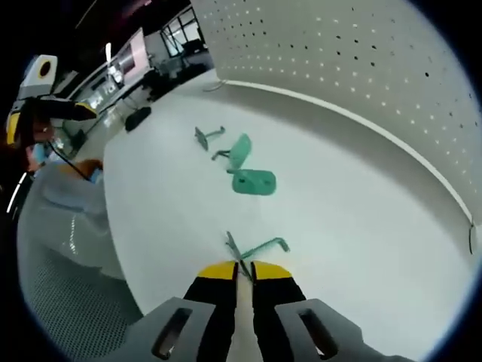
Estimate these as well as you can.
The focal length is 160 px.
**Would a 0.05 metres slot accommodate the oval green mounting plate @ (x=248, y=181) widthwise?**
Yes.

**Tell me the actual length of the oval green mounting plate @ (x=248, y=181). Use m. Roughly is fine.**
0.04 metres.

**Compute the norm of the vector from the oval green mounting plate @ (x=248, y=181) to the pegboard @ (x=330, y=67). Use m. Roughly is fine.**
0.21 metres.

